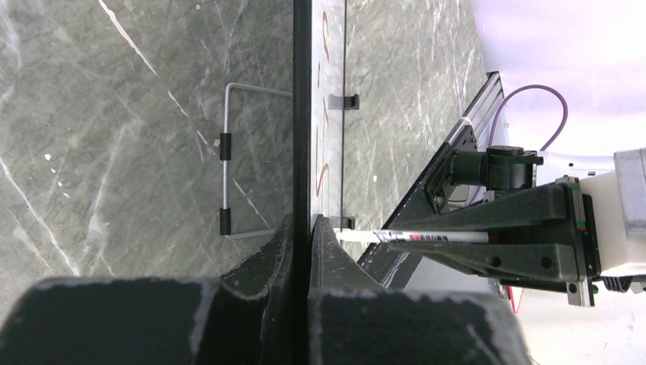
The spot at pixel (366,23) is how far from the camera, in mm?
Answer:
440 millimetres
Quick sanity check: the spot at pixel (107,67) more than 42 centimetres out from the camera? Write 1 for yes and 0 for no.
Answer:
0
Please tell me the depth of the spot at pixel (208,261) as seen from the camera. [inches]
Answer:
12.6 inches
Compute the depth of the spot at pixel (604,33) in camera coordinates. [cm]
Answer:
58.8 centimetres
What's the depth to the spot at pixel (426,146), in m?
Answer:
0.570 metres
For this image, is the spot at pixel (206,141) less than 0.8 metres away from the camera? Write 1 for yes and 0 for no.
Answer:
1
